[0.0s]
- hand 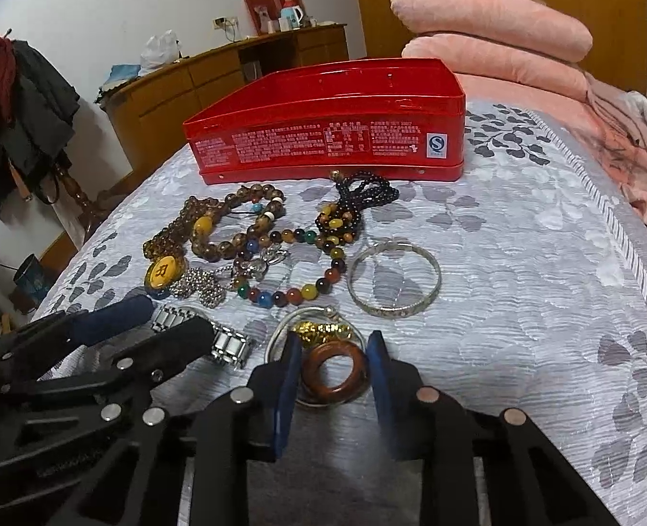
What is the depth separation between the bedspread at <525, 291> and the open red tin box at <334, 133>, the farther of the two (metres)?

0.077 metres

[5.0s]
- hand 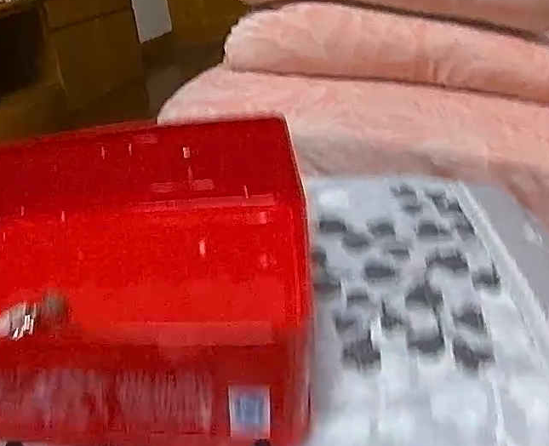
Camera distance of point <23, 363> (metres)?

0.167 metres

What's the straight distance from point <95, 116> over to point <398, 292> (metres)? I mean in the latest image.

2.231 metres

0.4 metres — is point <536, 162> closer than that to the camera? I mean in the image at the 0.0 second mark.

Yep

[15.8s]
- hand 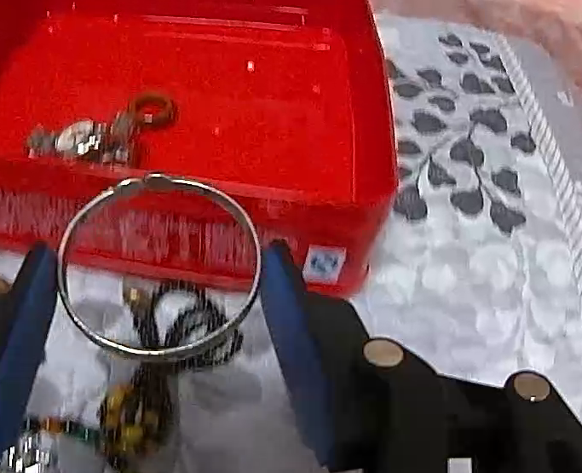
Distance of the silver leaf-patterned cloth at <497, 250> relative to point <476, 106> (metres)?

0.117 metres

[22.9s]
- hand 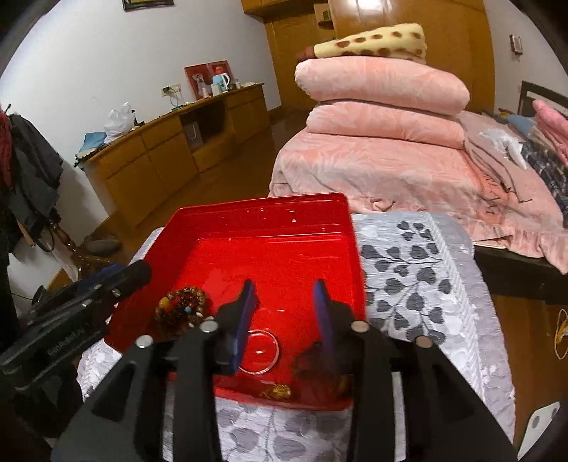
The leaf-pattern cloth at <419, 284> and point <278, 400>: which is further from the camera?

The leaf-pattern cloth at <419, 284>

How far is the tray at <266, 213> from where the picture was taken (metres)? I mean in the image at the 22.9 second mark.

0.295 metres

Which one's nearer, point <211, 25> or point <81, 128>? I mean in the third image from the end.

Point <81, 128>

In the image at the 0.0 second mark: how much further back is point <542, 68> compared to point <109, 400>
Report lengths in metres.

0.471 metres

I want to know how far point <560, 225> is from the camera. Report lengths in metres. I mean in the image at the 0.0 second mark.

0.154 metres

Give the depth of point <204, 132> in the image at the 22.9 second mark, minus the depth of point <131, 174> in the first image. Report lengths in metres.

0.324 metres

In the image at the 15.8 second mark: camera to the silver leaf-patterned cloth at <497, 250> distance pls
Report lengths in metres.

0.263 metres

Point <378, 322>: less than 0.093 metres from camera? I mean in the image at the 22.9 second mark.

Nope

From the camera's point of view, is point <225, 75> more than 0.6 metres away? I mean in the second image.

Yep

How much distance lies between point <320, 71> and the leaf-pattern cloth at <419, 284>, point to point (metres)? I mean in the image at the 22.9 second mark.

0.747 metres

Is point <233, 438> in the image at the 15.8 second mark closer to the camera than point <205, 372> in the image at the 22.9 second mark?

Nope

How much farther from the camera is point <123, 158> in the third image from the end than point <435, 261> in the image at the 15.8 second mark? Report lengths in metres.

0.115 metres

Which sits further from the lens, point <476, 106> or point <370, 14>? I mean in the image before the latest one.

Point <476, 106>

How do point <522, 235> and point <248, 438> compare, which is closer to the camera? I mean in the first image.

Point <248, 438>

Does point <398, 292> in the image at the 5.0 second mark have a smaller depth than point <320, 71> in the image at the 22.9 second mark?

Yep

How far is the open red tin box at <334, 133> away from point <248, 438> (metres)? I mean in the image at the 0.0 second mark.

0.201 metres

